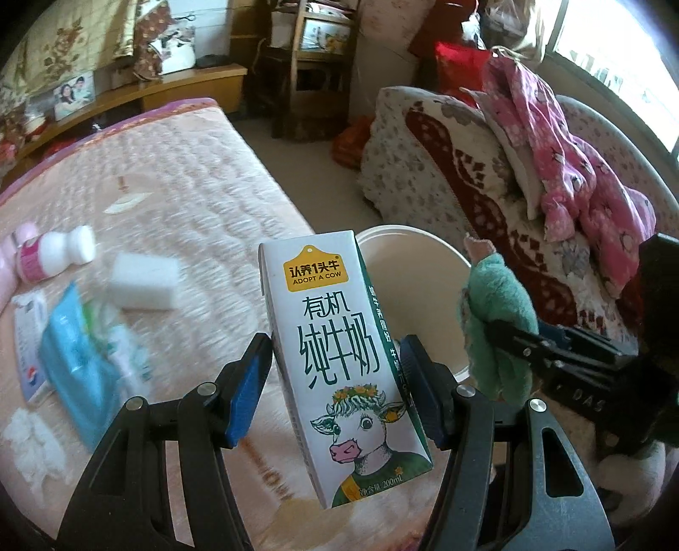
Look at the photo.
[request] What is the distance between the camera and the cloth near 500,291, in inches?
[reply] About 6.1 in.
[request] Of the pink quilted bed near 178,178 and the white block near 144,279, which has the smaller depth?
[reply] The white block is the nearer one.
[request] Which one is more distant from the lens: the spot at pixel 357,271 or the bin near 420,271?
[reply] The bin near 420,271 lies farther out.
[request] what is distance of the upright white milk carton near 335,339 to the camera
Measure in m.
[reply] It's about 0.098 m away.
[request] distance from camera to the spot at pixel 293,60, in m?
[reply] The camera is 0.905 m from the spot at pixel 293,60.
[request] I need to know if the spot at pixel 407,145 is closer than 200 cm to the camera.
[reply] yes
